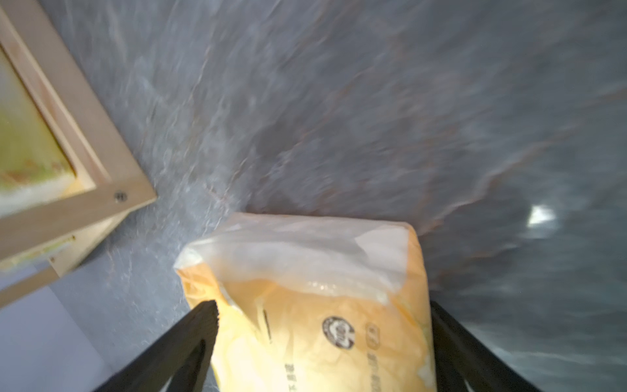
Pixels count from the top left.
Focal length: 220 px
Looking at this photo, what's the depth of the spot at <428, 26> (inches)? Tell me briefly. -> The z-distance from the camera to the spot at <428, 26> is 2.6 inches.
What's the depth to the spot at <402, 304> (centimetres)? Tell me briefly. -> The distance from the camera to the spot at <402, 304> is 6.7 centimetres.
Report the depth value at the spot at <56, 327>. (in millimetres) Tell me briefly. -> The spot at <56, 327> sits 531 millimetres from the camera.
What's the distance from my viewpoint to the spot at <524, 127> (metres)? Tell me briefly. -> The z-distance from the camera to the spot at <524, 127> is 0.065 metres.
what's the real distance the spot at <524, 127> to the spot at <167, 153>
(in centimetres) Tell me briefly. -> The distance separating the spot at <524, 127> and the spot at <167, 153> is roughly 17.2 centimetres.
